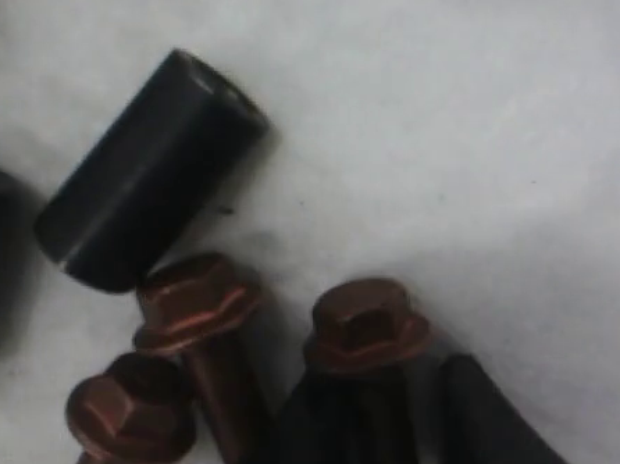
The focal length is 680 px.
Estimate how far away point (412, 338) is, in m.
0.105
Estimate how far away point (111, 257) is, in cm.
9.7
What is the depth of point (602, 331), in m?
0.119
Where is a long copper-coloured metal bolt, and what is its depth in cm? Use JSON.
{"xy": [196, 300], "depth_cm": 10.1}
